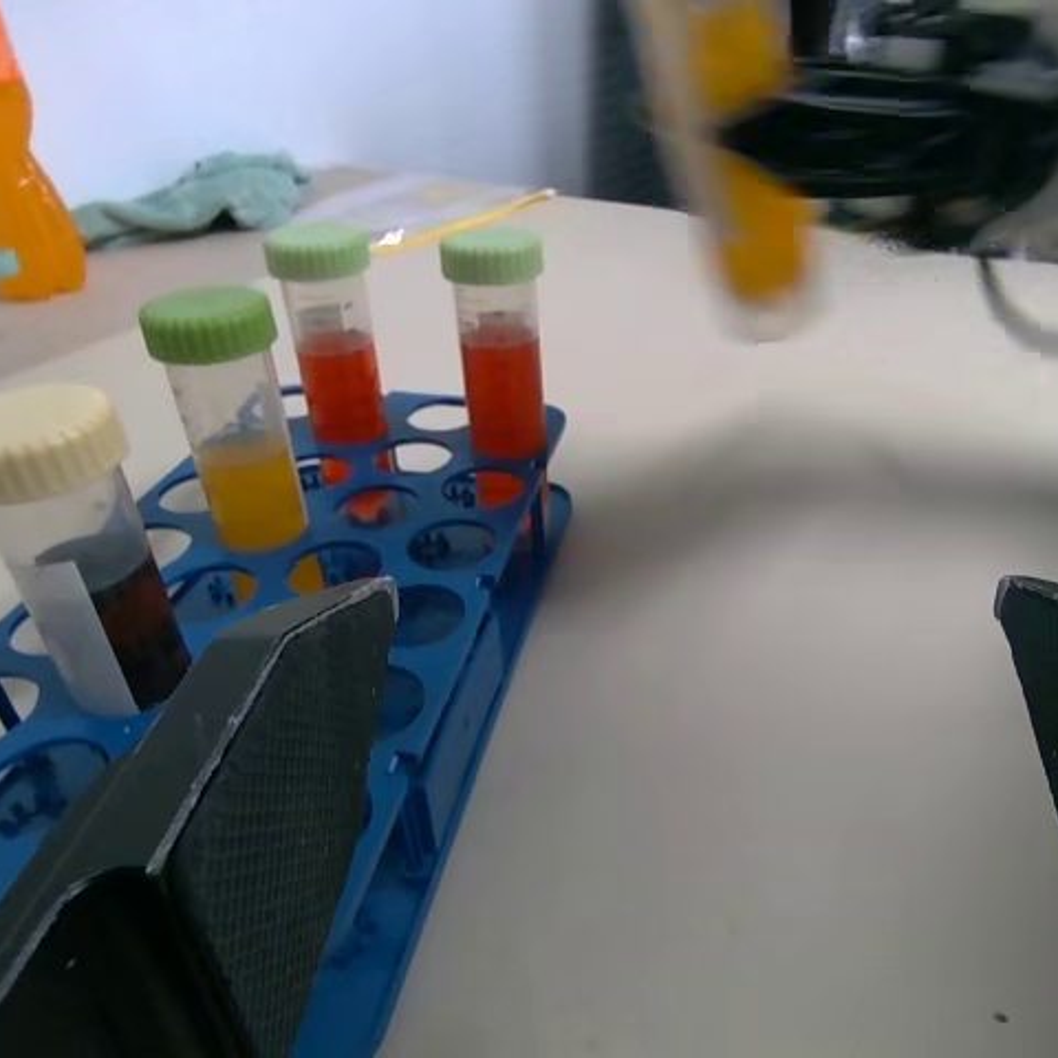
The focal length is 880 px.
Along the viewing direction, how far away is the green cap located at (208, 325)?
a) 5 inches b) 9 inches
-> b) 9 inches
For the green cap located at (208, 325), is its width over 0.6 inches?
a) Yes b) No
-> a) Yes
